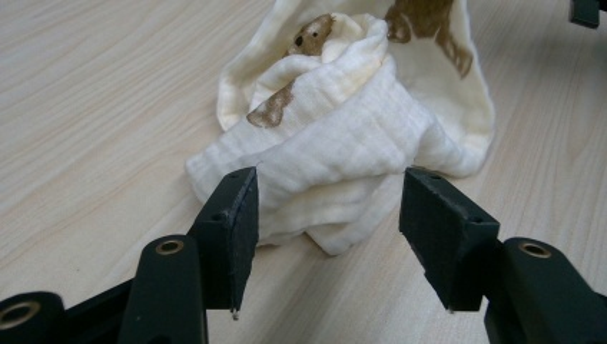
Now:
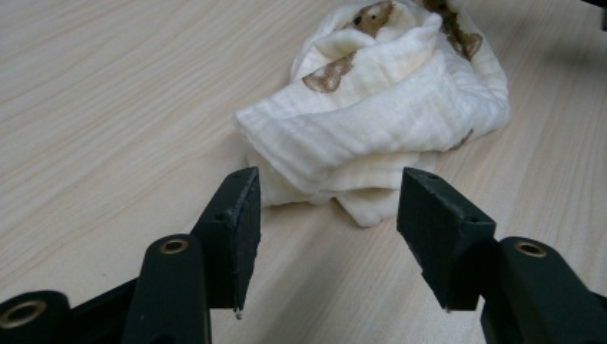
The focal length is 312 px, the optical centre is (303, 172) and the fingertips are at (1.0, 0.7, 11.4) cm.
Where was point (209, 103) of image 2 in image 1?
[184, 101]
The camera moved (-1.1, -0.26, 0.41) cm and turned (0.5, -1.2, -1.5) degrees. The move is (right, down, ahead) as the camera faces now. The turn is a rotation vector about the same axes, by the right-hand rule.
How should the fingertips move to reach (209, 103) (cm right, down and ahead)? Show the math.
Match in image 1: (184, 101)
Lens distortion: small
With the camera's turn undone = (184, 101) rotated by (-0.5, 1.2, 1.5) degrees = (193, 101)
Disparity in x = 193 - 209 = -16 px
Pixels from centre = 193 - 303 = -110 px
Depth = (focal length * move right - pixels from centre * move ahead) / disparity = (312 * (-1.1) - (-110) * 0.41) / (-16) = (-343.2 - (-45.1)) / (-16) = -298.1 / (-16) = 18.6 cm
Right of the camera = (x - centre x) * depth / focal length = (209 - 303) * 18.6 / 312 = -5.6 cm
Down from the camera = (y - centre y) * depth / focal length = (103 - 172) * 18.6 / 312 = -4.1 cm
Offset = (right, down, depth) - fingertips = (-5.6, -4.1, 18.6) - (1.0, 0.7, 11.4) = (-6.6, -4.8, 7.2) cm
Between the fingers? no
